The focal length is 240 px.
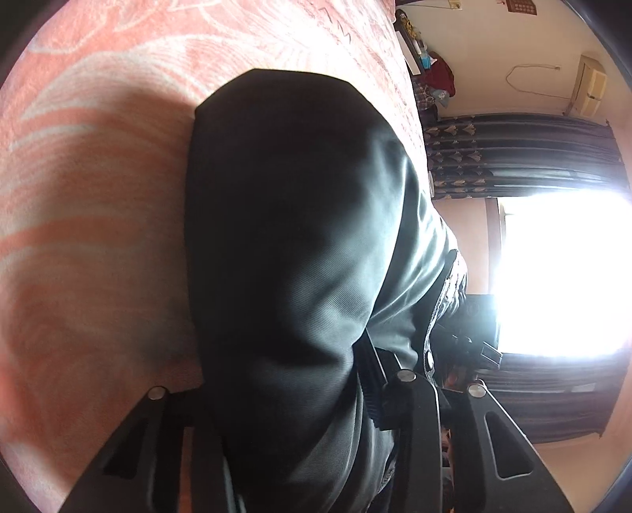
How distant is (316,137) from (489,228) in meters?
2.384

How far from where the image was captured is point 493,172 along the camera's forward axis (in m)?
1.692

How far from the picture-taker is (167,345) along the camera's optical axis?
84 millimetres

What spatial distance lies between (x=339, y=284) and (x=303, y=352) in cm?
2.3

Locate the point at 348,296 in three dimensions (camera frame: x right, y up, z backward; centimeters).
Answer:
(1.1, -0.9, -7.8)

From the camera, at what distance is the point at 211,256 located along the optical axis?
68 mm

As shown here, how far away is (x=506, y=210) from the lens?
5.702ft

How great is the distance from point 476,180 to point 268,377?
95.91 inches

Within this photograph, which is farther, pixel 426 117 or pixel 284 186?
pixel 426 117

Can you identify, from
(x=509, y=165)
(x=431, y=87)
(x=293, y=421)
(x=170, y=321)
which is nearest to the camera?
(x=293, y=421)

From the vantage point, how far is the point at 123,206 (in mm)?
64

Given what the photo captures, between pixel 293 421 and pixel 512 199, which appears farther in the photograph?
pixel 512 199

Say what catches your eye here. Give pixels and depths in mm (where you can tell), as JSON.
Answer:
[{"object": "black pants", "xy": [300, 252], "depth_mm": 65}, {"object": "pink bedspread", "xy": [98, 205]}]

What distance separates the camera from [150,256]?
0.078 meters

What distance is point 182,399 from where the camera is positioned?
6.7 centimetres

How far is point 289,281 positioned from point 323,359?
28 millimetres

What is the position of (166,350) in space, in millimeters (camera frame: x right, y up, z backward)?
(-62, -34, -83)

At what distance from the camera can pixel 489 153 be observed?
1.686m
